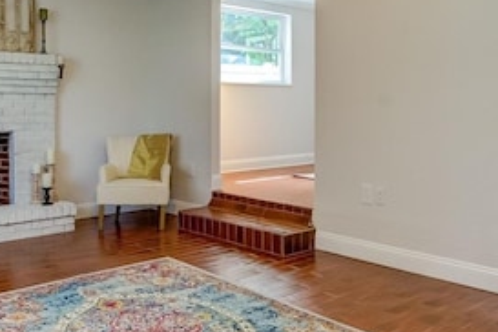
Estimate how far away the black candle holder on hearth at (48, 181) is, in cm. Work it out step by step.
Edges: (48, 163), (46, 205)
True size ≈ 40.1 cm
Size in pixels = sqrt((48 - 46)^2 + (205 - 163)^2) = 42 px
Focal length ≈ 540 px
Depth = focal length * true size / size in pixels = 540 * 40.1 / 42 = 515.6 cm
